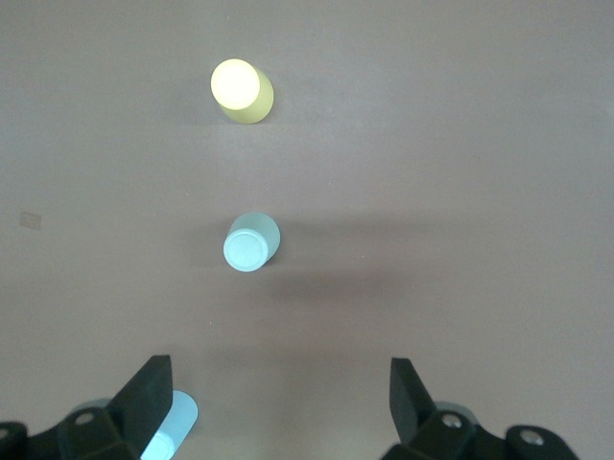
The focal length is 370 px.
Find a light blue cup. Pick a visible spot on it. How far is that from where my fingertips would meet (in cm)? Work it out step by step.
Where the fingertips would meet: pixel (284, 366), depth ≈ 16.4 cm
Light blue cup: pixel (254, 237), depth ≈ 46.1 cm
Ahead = object depth − fingertip depth = 46.1 − 16.4 = 29.7 cm
Right of the fingertips ≈ -5.7 cm
Down from the fingertips ≈ -5.3 cm
Distance = √(ahead² + right² + down²) = √(29.7² + (-5.7)² + (-5.3)²) = 30.7 cm
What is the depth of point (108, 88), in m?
0.507
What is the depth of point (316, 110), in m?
0.513
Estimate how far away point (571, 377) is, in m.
0.589
